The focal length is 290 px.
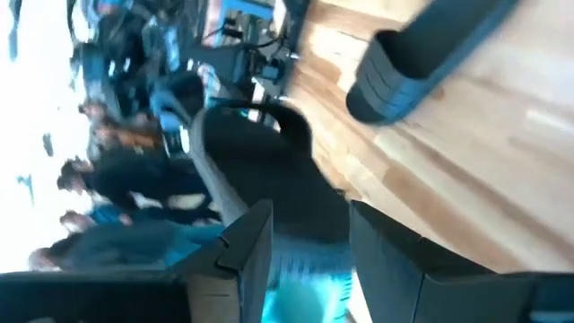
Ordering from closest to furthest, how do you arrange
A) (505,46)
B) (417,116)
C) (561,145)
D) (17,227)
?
1. (561,145)
2. (505,46)
3. (417,116)
4. (17,227)

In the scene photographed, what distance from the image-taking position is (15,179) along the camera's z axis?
2948 millimetres

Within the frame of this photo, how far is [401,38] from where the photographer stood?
1.283 feet

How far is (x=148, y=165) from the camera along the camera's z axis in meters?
2.515

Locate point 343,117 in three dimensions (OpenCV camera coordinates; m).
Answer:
(0.102, -0.086, 0.541)

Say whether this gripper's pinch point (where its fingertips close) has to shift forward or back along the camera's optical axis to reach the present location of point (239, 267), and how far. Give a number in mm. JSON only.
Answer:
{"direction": "back", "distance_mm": 51}

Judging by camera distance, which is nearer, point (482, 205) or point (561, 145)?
point (561, 145)

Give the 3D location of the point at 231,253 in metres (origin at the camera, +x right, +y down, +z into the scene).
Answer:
(-0.013, 0.020, 0.065)

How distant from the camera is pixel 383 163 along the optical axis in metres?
0.453

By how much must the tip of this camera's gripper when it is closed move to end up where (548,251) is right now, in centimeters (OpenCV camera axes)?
(23.5, 6.4, 16.2)

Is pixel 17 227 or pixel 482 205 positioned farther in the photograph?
pixel 17 227

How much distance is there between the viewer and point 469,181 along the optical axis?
337mm

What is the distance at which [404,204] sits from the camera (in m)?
0.415

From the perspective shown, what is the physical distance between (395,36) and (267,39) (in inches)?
14.74

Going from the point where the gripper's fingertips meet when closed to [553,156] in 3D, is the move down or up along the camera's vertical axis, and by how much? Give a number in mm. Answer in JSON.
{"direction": "up", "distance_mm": 26}

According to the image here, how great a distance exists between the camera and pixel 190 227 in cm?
248.3

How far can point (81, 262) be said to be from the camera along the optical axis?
1.600 m

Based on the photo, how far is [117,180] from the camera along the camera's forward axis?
2440 mm

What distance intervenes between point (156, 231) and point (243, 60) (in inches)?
70.83

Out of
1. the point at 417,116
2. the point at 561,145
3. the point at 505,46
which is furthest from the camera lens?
the point at 417,116

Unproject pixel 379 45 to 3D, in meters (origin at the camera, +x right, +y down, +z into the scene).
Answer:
(0.119, -0.155, 0.378)

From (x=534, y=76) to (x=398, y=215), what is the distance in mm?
229

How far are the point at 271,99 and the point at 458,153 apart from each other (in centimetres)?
51.3

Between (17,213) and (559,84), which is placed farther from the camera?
(17,213)

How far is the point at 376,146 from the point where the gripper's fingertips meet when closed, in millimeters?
384

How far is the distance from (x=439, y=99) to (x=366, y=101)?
10.0cm

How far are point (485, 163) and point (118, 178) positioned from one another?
2.694 m
